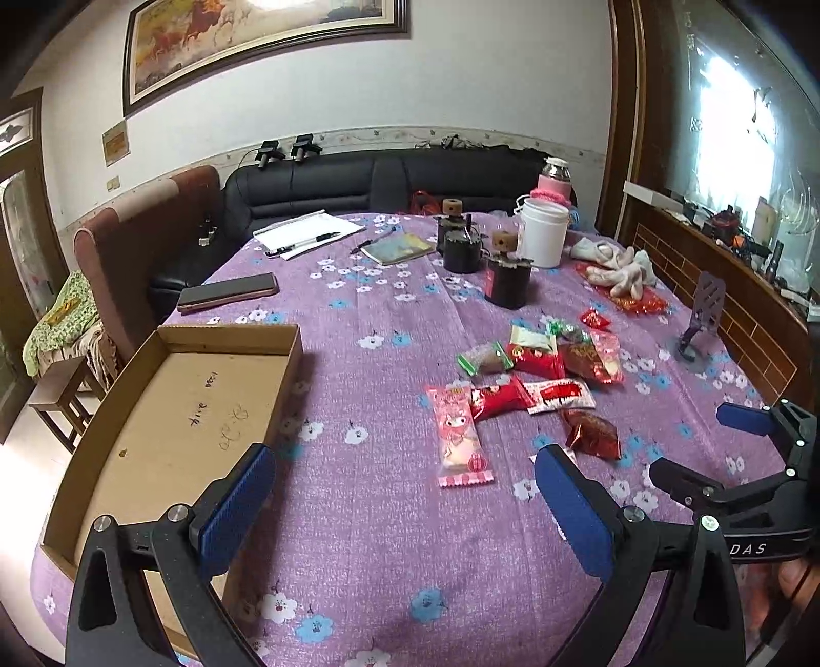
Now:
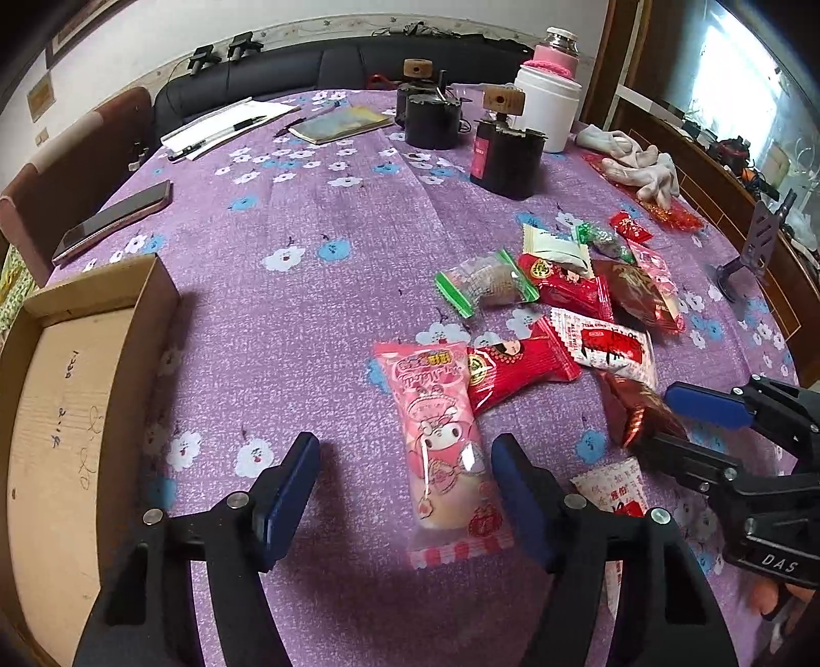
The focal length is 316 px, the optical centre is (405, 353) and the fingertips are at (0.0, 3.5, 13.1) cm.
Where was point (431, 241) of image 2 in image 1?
[457, 337]
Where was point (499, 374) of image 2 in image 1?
[487, 400]
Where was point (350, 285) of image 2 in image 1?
[411, 359]
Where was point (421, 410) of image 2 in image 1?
[446, 410]
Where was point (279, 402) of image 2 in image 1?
[371, 411]
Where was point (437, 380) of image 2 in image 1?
[455, 399]
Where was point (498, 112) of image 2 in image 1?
[501, 251]
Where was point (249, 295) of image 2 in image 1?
[352, 359]
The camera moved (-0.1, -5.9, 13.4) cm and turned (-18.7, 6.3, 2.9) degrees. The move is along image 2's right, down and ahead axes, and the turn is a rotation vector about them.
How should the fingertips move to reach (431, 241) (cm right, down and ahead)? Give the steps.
Match in image 1: (457, 337)
Lens distortion: too large to triangulate
Depth by eye ≈ 19.3 cm
Right of the camera ≈ 1.7 cm
Down from the camera ≈ -7.2 cm
Offset = (right, down, depth) − fingertips = (1.7, -7.2, 19.3) − (0.0, 3.5, 13.1) = (1.7, -10.7, 6.2) cm
Between the fingers? no
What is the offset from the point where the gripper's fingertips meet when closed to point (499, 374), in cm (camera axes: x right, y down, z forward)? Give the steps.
Match in image 1: (487, 400)
Lens distortion: small
With the camera's turn undone = (487, 400) rotated by (18.7, -6.3, -2.9) degrees = (451, 293)
Disparity in y = 293 − 374 = -81 px
Pixels from centre = 293 − 353 = -60 px
Depth = (focal length × move down − pixels from centre × move ahead) ÷ disparity = (316 × (-5.9) − (-60) × 13.4) ÷ (-81) = (-1864.4 − (-804)) ÷ (-81) = -1060.4 ÷ (-81) = 13.1 cm
Right of the camera ≈ 4.1 cm
Down from the camera ≈ 0.9 cm
Offset = (right, down, depth) − fingertips = (4.1, 0.9, 13.1) − (0.0, 3.5, 13.1) = (4.1, -2.6, 0.0) cm
Between the fingers? no
